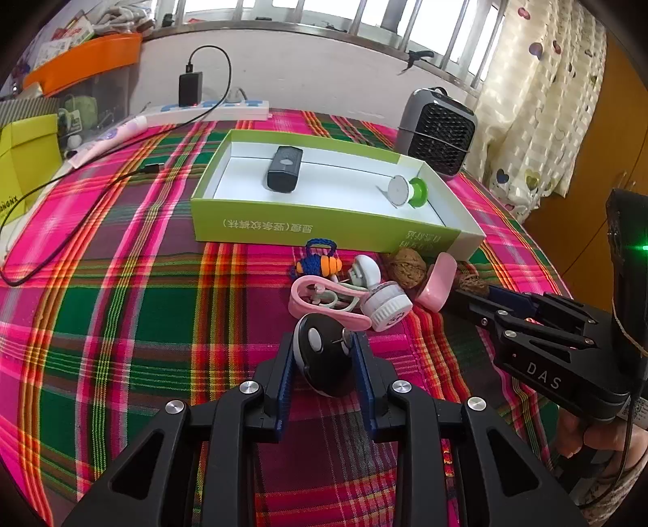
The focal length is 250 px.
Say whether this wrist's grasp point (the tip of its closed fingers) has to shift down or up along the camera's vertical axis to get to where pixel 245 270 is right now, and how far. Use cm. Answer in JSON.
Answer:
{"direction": "up", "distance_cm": 3.8}

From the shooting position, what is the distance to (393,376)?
0.086 m

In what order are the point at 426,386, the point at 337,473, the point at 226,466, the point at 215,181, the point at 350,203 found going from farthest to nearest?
the point at 350,203 → the point at 215,181 → the point at 426,386 → the point at 337,473 → the point at 226,466

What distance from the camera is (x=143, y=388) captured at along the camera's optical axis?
0.298 feet

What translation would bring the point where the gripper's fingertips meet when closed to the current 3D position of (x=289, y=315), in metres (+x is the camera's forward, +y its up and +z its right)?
(0.009, 0.012, -0.019)

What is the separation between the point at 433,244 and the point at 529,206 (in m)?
0.835

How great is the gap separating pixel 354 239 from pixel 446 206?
0.464ft

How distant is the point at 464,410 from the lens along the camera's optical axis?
0.203 feet

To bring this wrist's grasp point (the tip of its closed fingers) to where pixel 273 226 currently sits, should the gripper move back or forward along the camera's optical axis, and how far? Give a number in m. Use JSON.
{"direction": "forward", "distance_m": 0.026}

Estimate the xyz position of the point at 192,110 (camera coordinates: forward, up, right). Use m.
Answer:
(0.311, 0.278, -0.222)

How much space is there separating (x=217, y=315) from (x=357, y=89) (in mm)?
621

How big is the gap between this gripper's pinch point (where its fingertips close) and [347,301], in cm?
2.6

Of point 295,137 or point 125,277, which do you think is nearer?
point 125,277

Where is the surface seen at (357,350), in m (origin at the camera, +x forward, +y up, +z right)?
(0.102, -0.032, 0.014)

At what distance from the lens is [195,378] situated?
10.4 centimetres

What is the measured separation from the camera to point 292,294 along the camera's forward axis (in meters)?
0.129

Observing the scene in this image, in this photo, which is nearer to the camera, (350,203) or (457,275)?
(457,275)

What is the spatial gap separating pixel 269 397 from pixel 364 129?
52.3 cm

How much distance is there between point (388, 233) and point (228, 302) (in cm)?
11.7

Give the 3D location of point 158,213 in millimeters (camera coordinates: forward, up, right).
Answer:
(169, 52, -137)

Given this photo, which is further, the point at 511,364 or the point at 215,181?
the point at 215,181

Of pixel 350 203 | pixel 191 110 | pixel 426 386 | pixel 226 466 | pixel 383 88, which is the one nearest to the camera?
pixel 226 466

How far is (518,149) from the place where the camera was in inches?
20.37

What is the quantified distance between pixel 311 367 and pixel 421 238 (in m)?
0.133

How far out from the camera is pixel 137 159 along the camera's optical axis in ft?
0.720

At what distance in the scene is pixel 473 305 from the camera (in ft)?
0.466

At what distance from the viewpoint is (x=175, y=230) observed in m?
0.160
